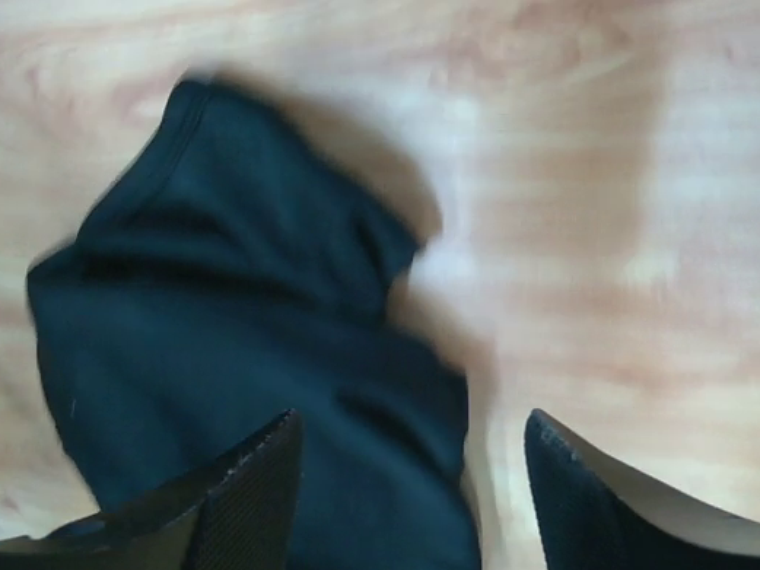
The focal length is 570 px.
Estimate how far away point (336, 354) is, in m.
0.210
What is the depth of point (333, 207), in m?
0.201
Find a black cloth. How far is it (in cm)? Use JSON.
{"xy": [212, 302], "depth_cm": 21.6}
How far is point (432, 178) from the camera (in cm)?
20.0
